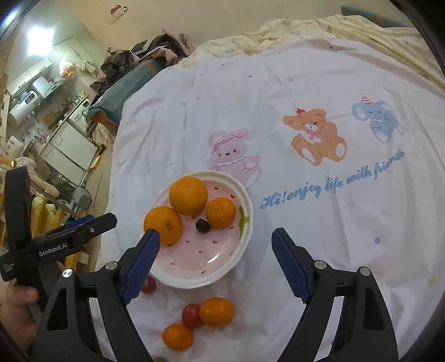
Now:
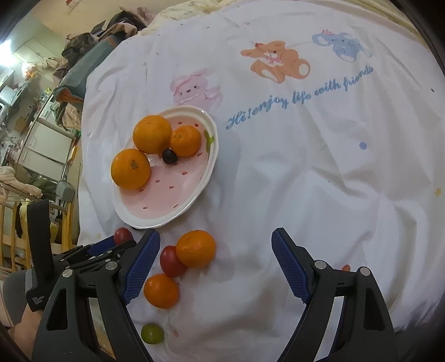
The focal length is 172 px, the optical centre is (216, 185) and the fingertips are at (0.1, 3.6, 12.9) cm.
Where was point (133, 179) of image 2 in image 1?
[165, 237]
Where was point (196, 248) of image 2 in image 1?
[217, 312]
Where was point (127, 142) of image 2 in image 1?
[160, 193]
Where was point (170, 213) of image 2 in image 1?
[198, 279]
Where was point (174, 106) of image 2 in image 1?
[211, 169]
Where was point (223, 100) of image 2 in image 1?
[261, 175]
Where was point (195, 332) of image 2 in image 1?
out of view
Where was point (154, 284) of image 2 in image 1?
[173, 332]
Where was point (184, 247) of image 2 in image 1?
[207, 311]
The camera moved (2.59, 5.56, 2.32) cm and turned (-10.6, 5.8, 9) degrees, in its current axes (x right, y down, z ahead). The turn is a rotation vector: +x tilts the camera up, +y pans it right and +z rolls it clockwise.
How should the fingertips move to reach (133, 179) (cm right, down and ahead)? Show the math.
Match in image 1: (165, 237)
Lens distortion: too large to triangulate
Depth by eye ≈ 22.4 cm
Right of the camera ≈ -11.7 cm
Down from the camera ≈ -0.8 cm
From the fingertips = (right, down, depth) − fingertips = (-11.7, -0.8, 22.4) − (0.1, 3.6, 12.9) = (-11.8, -4.4, 9.5) cm
Is that point where the fingertips would close? no
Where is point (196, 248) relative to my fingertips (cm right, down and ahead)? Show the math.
Match in image 1: (217, 312)
Lens distortion: too large to triangulate
Depth by eye ≈ 16.4 cm
Right of the camera ≈ -2.0 cm
Down from the camera ≈ 6.3 cm
From the fingertips = (right, down, depth) − fingertips = (-2.0, 6.3, 16.4) − (0.1, 3.6, 12.9) = (-2.1, 2.7, 3.5) cm
Is that point where the fingertips would close? no
